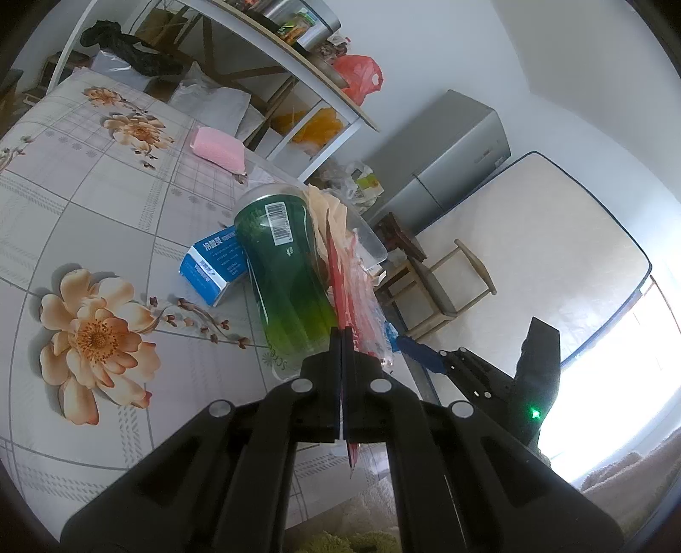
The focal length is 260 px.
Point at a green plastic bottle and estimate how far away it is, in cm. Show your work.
Position in the image: (273, 221)
Edges: (252, 286), (318, 267)
Span in the image = sqrt((318 - 252)^2 + (286 - 267)^2) = 69 px
Actual span ≈ 5.3 cm
Depth = focal length * actual span / span in the image = 260 * 5.3 / 69 = 20.0 cm
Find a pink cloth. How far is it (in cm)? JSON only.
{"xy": [211, 144], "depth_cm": 33.6}
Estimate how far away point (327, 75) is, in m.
0.621
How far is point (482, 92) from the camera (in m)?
1.878
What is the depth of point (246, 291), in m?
0.250
